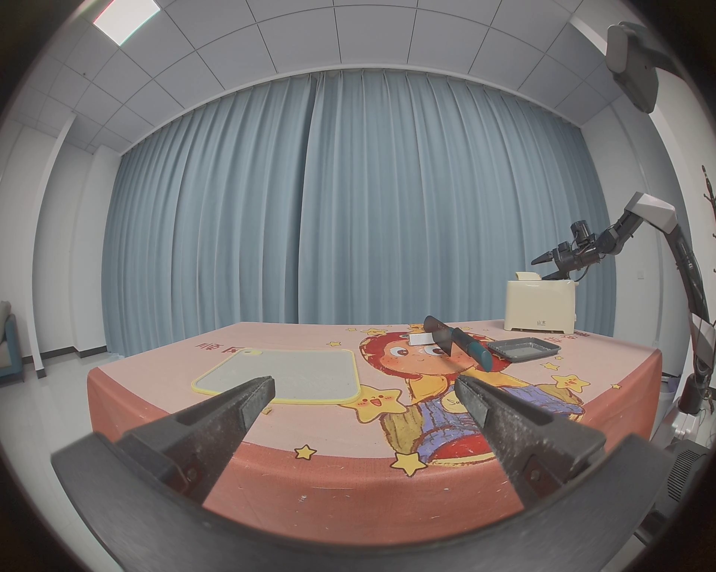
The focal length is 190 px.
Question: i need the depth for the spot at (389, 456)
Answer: Around 13.5 cm

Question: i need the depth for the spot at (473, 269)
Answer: Around 114.0 cm

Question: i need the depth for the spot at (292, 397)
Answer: Around 22.9 cm

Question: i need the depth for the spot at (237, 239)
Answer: Around 119.8 cm

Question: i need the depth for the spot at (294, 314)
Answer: Around 116.6 cm

